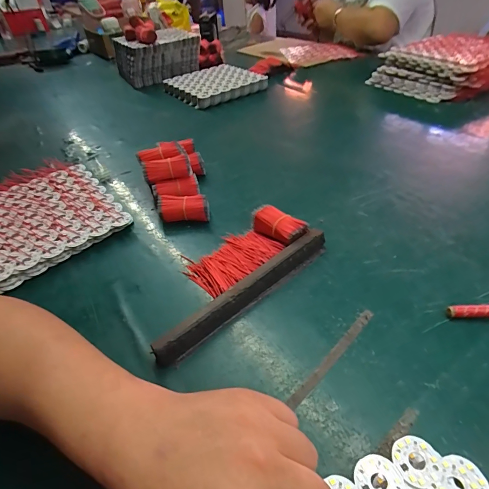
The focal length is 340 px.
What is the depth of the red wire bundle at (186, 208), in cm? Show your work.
Opposite edges: (157, 209), (209, 208)
True size ~ 7.4 cm
Apparent size = sqrt((209 - 157)**2 + (209 - 208)**2) = 52 px
Distance from the camera = focal length * true size / apparent size = 340 * 7.4 / 52 = 48.4 cm
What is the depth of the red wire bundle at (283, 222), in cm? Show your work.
Opposite edges: (253, 213), (300, 236)
True size ~ 6.8 cm
Apparent size = sqrt((300 - 253)**2 + (236 - 213)**2) = 52 px
Distance from the camera = focal length * true size / apparent size = 340 * 6.8 / 52 = 44.5 cm
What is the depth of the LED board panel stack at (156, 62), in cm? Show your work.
Opposite edges: (115, 61), (199, 48)
True size ~ 26.8 cm
Apparent size = sqrt((199 - 115)**2 + (61 - 48)**2) = 85 px
Distance from the camera = focal length * true size / apparent size = 340 * 26.8 / 85 = 107.2 cm
